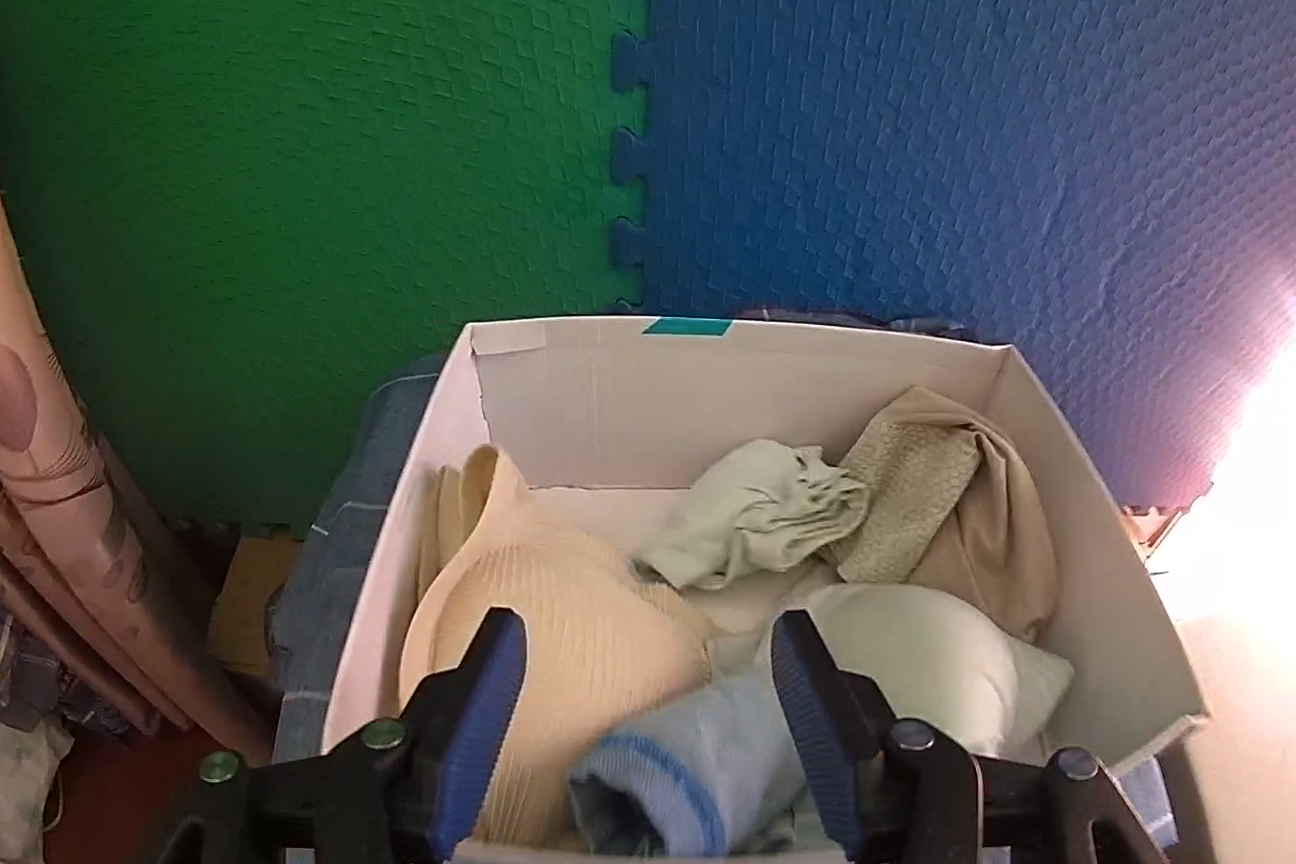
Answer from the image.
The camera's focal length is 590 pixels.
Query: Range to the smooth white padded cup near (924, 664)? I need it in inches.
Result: 6.8 inches
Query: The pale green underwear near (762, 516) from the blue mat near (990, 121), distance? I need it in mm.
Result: 350 millimeters
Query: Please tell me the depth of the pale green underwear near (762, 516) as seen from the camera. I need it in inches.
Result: 10.7 inches
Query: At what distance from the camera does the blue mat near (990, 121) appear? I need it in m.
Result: 0.326 meters
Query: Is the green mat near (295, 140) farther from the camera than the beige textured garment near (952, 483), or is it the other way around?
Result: The green mat
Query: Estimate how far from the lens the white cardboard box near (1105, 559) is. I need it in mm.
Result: 193 millimeters
